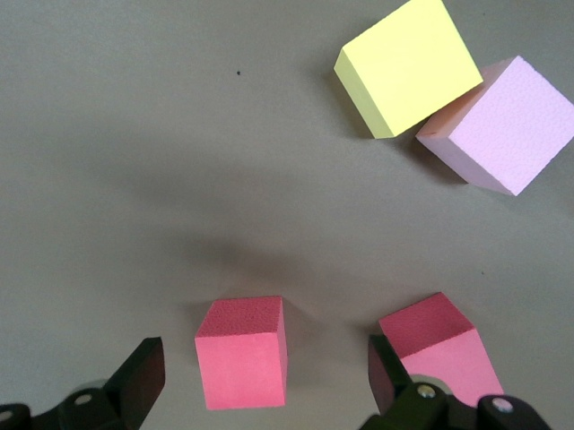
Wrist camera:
How far does the red block @ (242, 362) sit to either side of the jaws, in millimetres? Digits only. Count right as positive.
=> -22
In the wrist camera's image, what's the vertical gap between the red block @ (242, 362) and the gripper's pointing direction, in millimetres? Digits only. Count up as positive.
=> -54
What is the remaining forward travel for the fingers to reach the red block @ (242, 362), in millimetres? Digits only.
=> 78
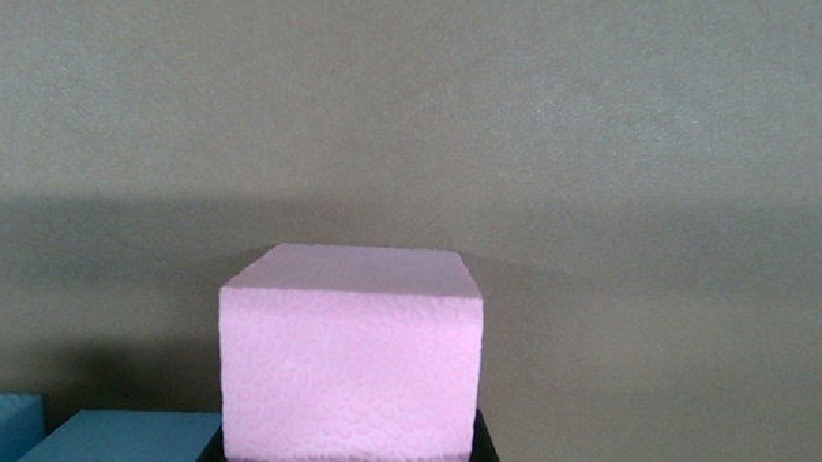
How far does the light blue block @ (115, 450) sit to either side of the jaws, in millimetres? Digits only. Positive means right.
=> -74
In the wrist camera's image, what's the vertical gap between the pink block @ (352, 348) and the gripper's pointing direction, in millimetres? Digits only. Positive means up.
=> 42
